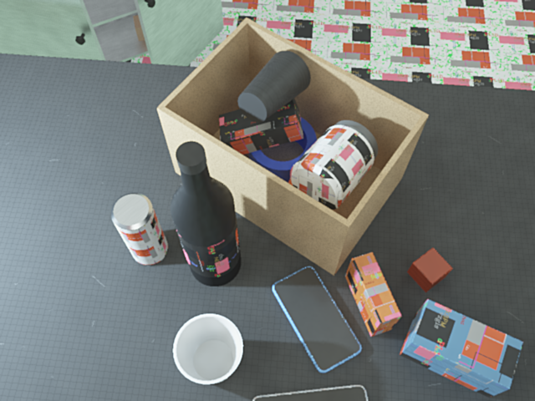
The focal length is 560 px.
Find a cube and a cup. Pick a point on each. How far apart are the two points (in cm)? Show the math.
Cube: pixel (429, 270), depth ≈ 78.0 cm
Cup: pixel (208, 348), depth ≈ 76.5 cm
Offset across the image ≈ 32.3 cm
Depth offset = 78.0 - 76.5 = 1.5 cm
Distance = √(offset across the image² + depth offset²) = √(32.3² + 1.5²) = 32.3 cm
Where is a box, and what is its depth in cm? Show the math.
Position in the image: (372, 294)
Opposite edges: (356, 257), (387, 330)
Apparent size = √((387 - 356)² + (330 - 257)²) = 79 px
Actual size ≈ 10.5 cm
Distance from the camera = focal length × actual size / apparent size = 560 × 10.5 / 79 = 74.4 cm
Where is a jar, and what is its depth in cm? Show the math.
Position in the image: (335, 163)
Opposite edges: (313, 144), (358, 181)
Apparent size = √((358 - 313)² + (181 - 144)²) = 58 px
Actual size ≈ 7.8 cm
Distance from the camera = focal length × actual size / apparent size = 560 × 7.8 / 58 = 75.3 cm
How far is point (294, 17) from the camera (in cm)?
212.5
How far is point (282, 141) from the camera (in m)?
0.83
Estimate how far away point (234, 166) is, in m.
0.74
